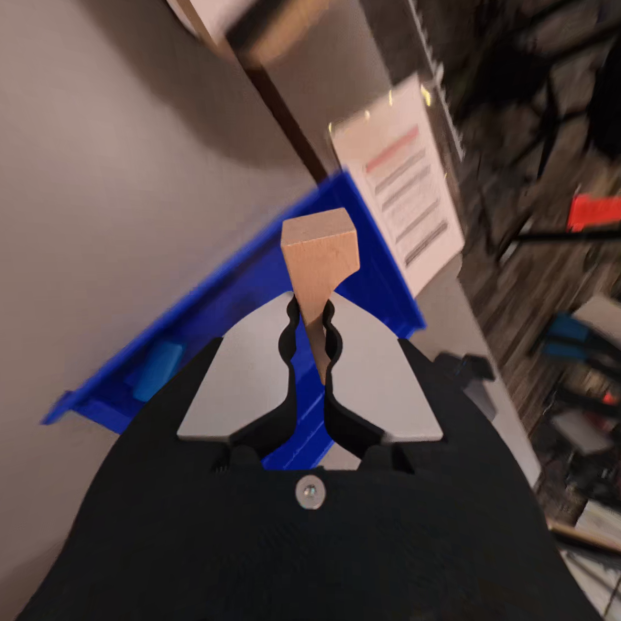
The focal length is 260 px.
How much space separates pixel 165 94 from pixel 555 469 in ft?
16.771

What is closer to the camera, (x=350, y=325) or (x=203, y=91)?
(x=350, y=325)

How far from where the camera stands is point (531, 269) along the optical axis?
220.5 cm

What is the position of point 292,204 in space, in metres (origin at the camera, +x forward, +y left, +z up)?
(0.313, 0.022, 0.127)

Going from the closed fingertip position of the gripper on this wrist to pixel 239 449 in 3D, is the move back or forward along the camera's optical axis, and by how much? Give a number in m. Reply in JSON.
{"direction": "back", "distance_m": 0.085}

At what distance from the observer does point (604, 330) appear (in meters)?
2.260

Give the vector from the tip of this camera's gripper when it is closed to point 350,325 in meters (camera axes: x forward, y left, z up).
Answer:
(-0.043, -0.015, -0.013)

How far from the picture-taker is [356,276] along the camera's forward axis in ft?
1.094

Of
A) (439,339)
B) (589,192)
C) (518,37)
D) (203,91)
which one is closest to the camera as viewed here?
(203,91)

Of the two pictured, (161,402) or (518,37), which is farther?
(518,37)

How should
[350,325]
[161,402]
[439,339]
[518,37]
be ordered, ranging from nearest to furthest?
[161,402], [350,325], [439,339], [518,37]

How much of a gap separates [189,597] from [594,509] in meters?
6.039

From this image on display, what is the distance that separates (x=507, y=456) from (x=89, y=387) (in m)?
0.212

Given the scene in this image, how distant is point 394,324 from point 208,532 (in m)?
0.327

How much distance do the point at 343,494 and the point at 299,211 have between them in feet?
0.659

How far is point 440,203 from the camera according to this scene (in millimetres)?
437

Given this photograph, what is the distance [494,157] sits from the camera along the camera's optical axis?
5.293 feet

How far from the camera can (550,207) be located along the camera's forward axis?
2.133 meters

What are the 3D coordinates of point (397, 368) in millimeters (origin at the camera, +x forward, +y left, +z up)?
(83, -27, -18)

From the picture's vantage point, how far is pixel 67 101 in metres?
0.205

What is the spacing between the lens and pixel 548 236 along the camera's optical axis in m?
1.757

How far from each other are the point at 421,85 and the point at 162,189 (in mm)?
387

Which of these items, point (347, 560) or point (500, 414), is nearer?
point (347, 560)

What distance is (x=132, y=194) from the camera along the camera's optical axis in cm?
23.6

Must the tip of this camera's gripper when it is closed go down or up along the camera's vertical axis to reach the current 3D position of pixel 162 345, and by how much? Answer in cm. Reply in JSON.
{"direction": "down", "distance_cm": 4.1}

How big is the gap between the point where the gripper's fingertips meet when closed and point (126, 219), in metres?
0.206

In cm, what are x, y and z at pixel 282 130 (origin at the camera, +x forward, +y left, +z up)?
(29.1, 3.1, 20.1)
